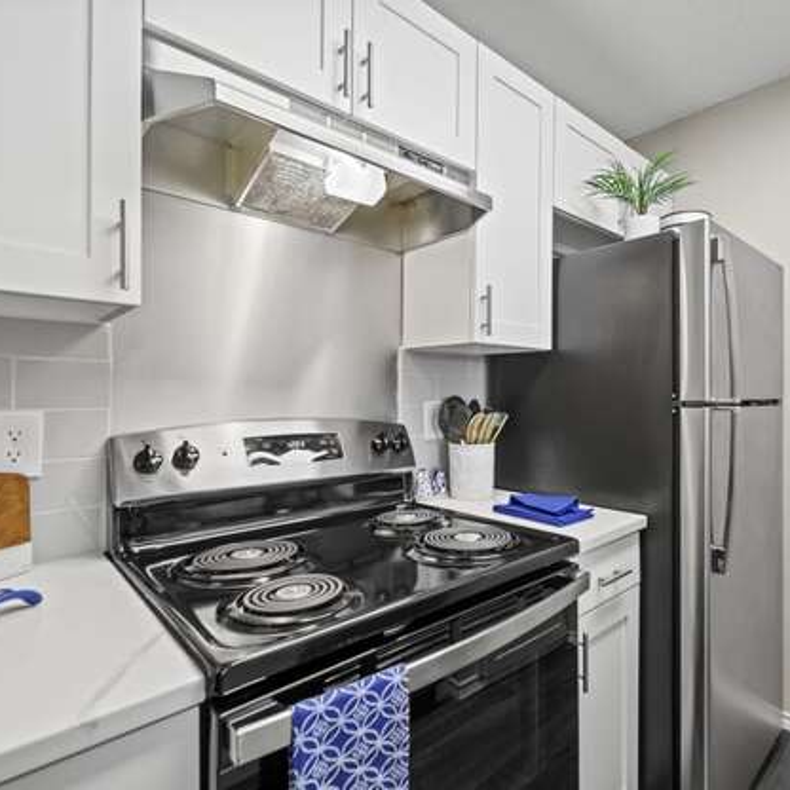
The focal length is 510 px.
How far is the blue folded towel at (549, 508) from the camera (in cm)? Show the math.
Endpoints: (493, 506), (593, 513)
Actual size ≈ 30.3 cm
Size in the image = √((593 − 493)² + (513 − 506)²) = 100 px
Depth = focal length × actual size ÷ size in the image = 510 × 30.3 ÷ 100 = 154.5 cm
